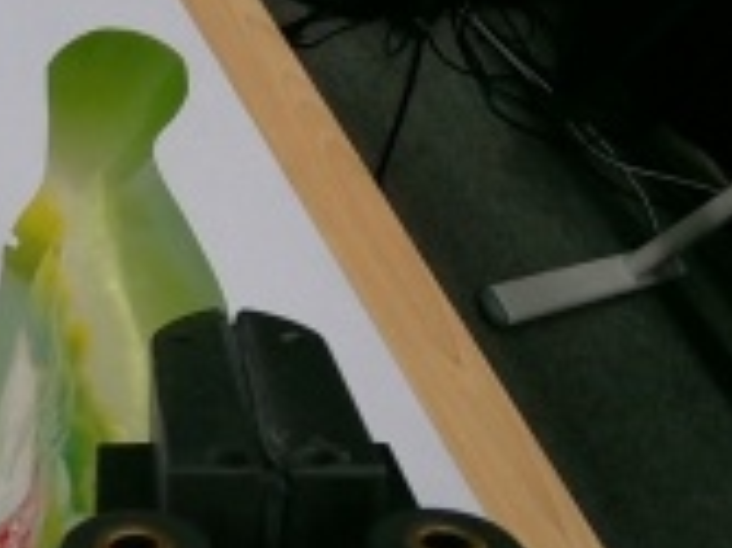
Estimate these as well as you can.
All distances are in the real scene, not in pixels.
How far would I have to move to get from the spot at pixel (366, 160) to the spot at pixel (519, 501) in a straight line? -> Around 1.19m.
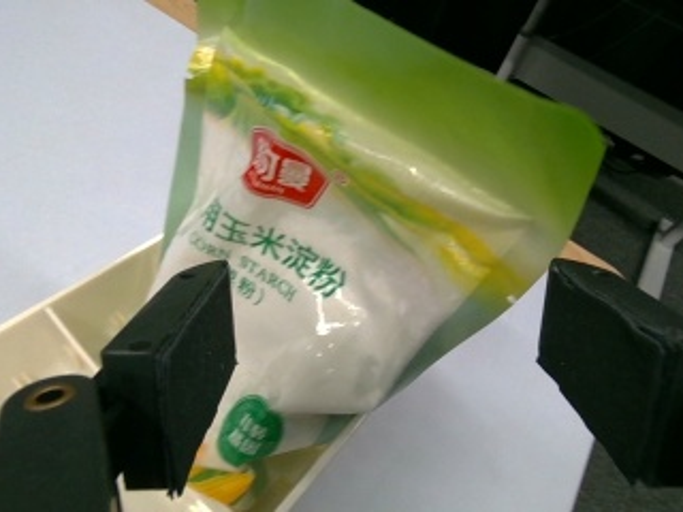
How far would I have to move to get from the spot at pixel (430, 444) to the spot at pixel (144, 363) in a straight line? -> Around 0.24m.
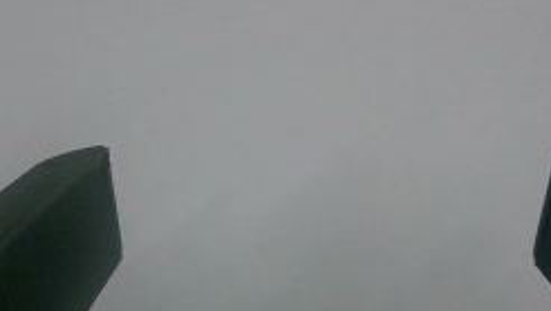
How far would I have to move to get from the spot at pixel (435, 191) to the spot at pixel (547, 133) in a straight line? -> Around 0.05m.
